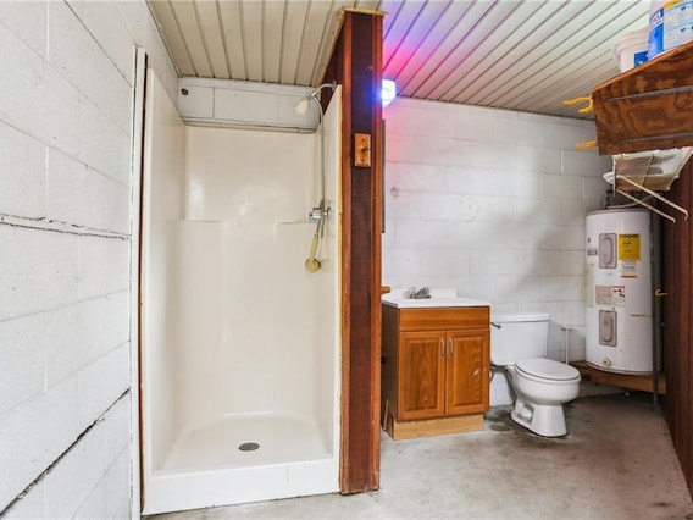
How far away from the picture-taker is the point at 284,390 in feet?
8.86

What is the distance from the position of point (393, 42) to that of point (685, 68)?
168cm

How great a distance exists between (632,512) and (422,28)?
8.00 feet

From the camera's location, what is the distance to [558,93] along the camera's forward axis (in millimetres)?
2842

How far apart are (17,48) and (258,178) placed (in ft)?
5.88

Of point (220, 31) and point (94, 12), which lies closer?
point (94, 12)

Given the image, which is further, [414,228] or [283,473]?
[414,228]

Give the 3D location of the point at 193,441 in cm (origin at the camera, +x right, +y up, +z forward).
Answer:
(-82, -98, 228)

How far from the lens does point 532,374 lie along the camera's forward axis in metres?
2.57

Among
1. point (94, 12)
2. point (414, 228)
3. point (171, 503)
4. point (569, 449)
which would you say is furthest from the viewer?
point (414, 228)

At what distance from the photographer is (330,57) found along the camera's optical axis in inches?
91.7

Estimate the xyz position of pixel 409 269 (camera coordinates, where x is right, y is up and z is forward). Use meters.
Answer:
(0.45, -0.07, 2.95)

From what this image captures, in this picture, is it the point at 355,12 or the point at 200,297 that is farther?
the point at 200,297

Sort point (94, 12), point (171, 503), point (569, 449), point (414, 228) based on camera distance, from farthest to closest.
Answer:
point (414, 228)
point (569, 449)
point (171, 503)
point (94, 12)

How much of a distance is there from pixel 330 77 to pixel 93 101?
138 centimetres

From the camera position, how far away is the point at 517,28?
2064 millimetres

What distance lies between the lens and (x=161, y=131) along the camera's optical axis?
6.44 feet

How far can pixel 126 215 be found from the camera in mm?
1639

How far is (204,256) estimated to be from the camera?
2599 millimetres

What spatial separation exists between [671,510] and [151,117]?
2.80 metres

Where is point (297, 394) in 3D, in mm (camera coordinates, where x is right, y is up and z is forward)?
(-314, -864, 2693)

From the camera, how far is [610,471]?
212cm

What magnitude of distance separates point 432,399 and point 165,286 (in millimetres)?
1634
